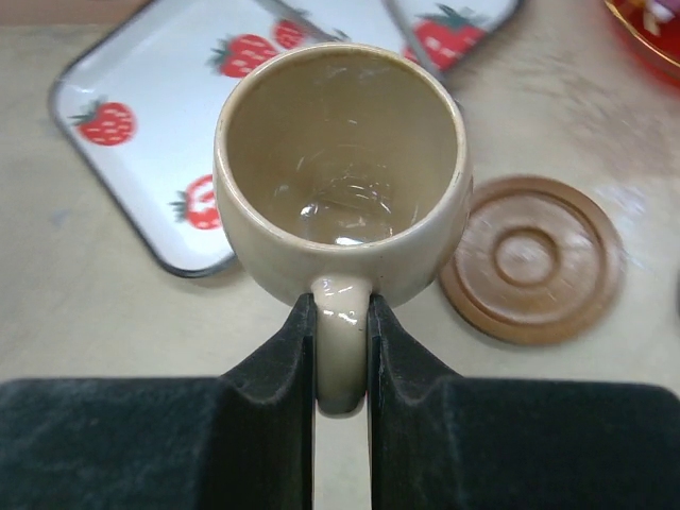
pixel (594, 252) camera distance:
0.26 metres
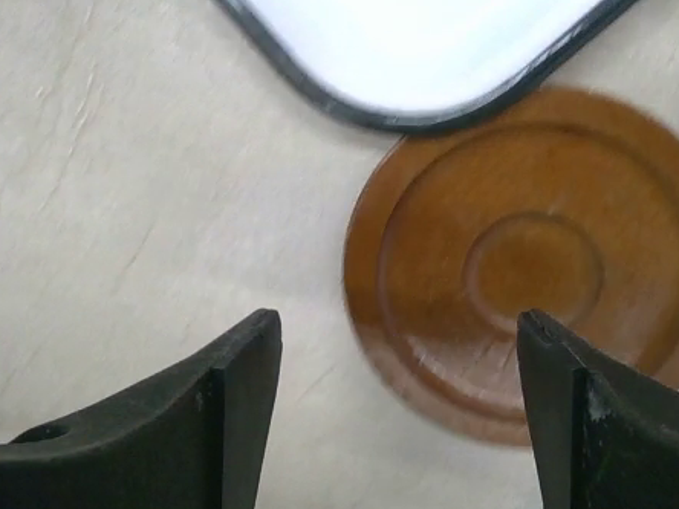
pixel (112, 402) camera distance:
0.09 metres
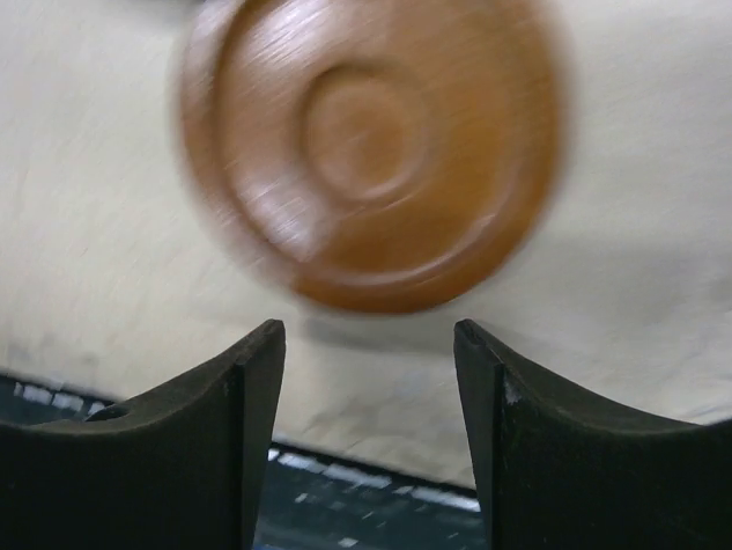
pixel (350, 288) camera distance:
0.15 metres
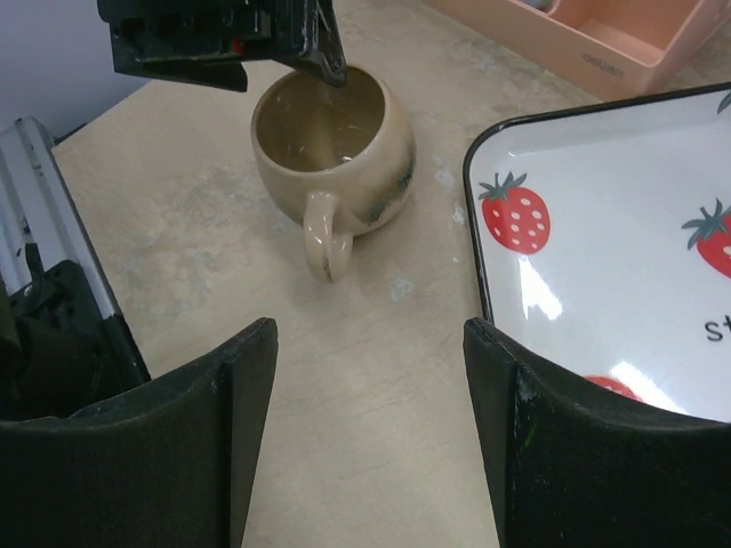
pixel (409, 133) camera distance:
0.27 metres
